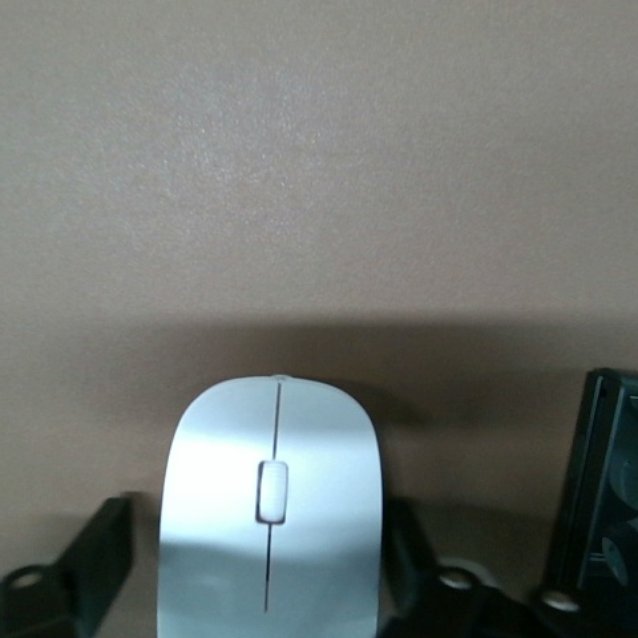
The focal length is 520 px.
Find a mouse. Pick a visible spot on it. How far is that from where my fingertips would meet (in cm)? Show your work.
Where the fingertips would meet: pixel (257, 519), depth ~ 16.4 cm
Mouse: pixel (273, 495), depth ~ 12.9 cm
Ahead = object depth - fingertip depth = 12.9 - 16.4 = -3.5 cm
Right of the fingertips ~ 0.6 cm
Down from the fingertips ~ -2.0 cm
Total distance = sqrt(ahead**2 + right**2 + down**2) = sqrt((-3.5)**2 + 0.6**2 + (-2.0)**2) = 4.1 cm
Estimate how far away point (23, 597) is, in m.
0.10
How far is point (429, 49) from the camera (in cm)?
13.1
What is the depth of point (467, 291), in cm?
13.9
